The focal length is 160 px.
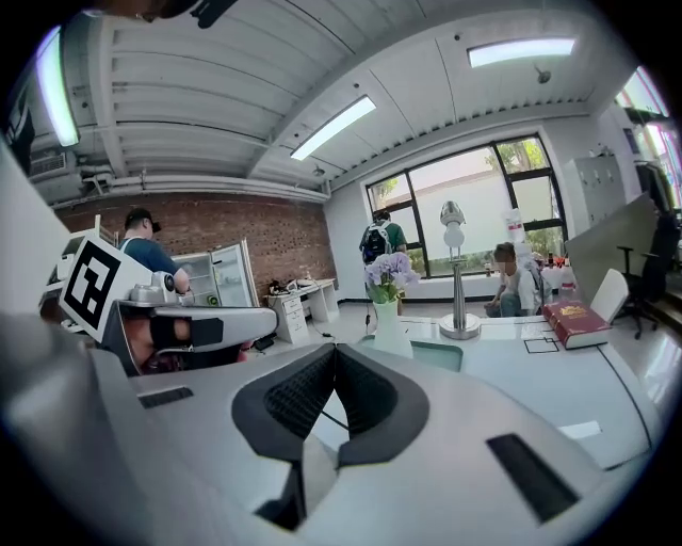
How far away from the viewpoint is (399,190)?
287.3 centimetres

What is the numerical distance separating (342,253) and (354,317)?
4.946 feet

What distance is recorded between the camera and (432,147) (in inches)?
82.24

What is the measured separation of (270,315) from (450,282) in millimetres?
2980

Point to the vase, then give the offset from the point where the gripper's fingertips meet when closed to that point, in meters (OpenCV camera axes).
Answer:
[391,330], offset (0.129, 0.091, 0.246)

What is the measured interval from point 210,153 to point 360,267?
330.3 centimetres

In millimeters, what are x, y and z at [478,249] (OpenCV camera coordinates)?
(2294, -318, 2148)

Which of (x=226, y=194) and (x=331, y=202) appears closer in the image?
(x=226, y=194)

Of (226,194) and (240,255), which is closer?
(240,255)

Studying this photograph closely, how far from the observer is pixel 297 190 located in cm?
283.5

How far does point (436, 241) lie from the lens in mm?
2597

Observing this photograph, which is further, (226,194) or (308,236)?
(308,236)

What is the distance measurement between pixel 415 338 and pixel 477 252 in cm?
265.4

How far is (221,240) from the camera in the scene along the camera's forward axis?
211.6cm

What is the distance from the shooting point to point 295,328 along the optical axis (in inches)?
90.33

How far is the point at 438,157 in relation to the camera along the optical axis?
224.1cm

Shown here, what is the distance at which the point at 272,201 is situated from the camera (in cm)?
282.6

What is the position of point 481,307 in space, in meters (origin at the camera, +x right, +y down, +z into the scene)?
(2.115, 0.586, 1.910)
